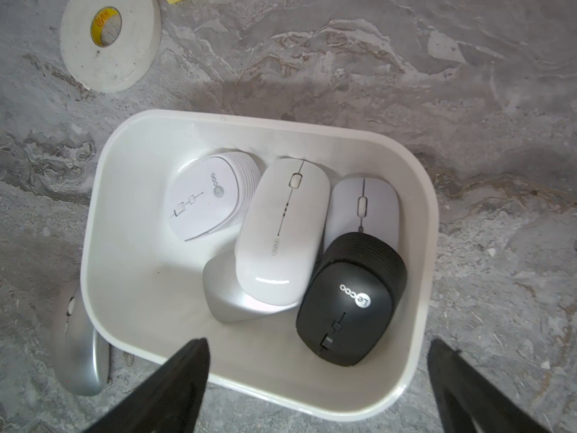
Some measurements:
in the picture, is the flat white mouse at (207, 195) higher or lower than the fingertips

Higher.

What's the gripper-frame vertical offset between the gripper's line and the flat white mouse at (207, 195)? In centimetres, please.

0.7 up

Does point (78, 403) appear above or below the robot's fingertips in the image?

Below.

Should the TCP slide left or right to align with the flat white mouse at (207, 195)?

left

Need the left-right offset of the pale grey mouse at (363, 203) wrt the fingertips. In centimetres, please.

3.5 right

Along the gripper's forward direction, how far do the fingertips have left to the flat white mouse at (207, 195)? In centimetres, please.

13.0

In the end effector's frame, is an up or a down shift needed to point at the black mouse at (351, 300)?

down

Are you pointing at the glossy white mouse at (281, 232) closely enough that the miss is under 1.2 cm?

No.

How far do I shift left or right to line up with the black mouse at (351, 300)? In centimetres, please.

2.0 right

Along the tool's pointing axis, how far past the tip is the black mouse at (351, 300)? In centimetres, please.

5.3

